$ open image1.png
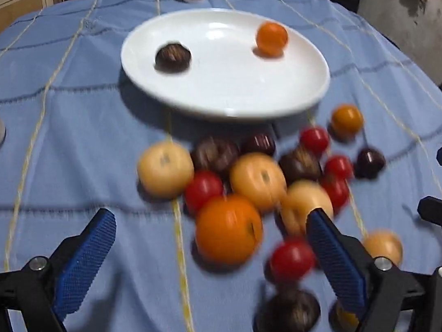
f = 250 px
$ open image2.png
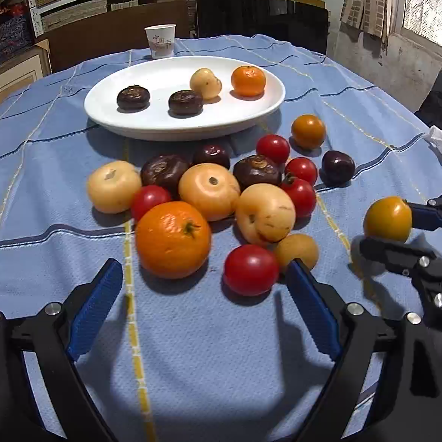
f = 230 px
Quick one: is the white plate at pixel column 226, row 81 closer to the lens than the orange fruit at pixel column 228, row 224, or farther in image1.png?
farther
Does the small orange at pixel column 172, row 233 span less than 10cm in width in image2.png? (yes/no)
yes
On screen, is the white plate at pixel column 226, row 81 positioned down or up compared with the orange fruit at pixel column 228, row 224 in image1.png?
up
